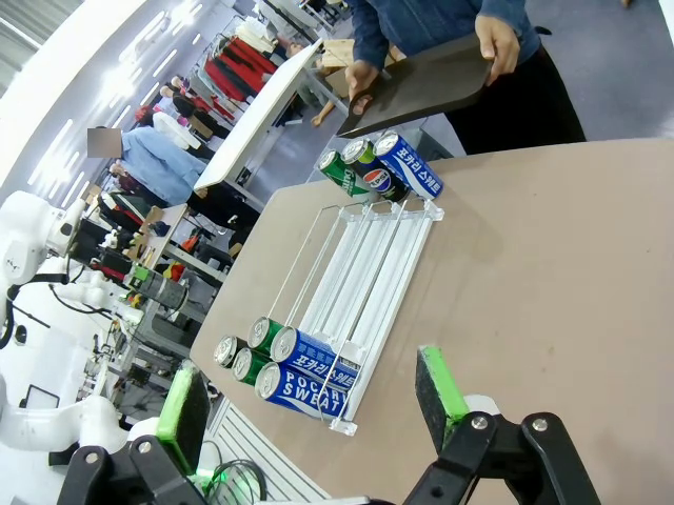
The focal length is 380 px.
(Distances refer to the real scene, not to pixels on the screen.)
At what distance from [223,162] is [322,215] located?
1421 millimetres

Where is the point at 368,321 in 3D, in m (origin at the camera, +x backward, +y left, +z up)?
(-0.600, -0.048, -0.096)

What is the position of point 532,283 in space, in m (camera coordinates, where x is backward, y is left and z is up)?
(-0.432, -0.240, -0.029)

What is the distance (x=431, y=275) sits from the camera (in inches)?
22.10

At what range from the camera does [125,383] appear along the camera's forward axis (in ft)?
9.12

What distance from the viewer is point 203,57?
408.1 cm

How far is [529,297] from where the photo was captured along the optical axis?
1.398ft

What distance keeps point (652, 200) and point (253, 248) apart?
3.223ft

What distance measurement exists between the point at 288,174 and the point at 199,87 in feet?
5.62

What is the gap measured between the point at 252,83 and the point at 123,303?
2628 millimetres

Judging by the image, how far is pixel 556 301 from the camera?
0.40m

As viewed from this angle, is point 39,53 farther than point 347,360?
Yes

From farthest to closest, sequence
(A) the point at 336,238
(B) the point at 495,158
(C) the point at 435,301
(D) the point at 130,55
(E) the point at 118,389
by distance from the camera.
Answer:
(D) the point at 130,55 → (E) the point at 118,389 → (A) the point at 336,238 → (B) the point at 495,158 → (C) the point at 435,301

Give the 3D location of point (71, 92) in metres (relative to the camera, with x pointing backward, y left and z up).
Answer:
(-3.281, 2.996, 1.894)

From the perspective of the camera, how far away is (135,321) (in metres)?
2.26

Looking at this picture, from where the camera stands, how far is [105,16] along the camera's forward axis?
309.8 centimetres

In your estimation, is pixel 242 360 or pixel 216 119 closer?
pixel 242 360

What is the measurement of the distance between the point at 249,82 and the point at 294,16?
0.90 meters

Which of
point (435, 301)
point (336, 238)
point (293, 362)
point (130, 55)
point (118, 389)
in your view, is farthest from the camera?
point (130, 55)

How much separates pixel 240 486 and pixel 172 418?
0.89m

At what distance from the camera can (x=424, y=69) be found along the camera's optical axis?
77.7 centimetres

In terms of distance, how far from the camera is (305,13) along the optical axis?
356.8 cm

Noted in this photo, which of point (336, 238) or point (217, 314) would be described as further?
point (217, 314)
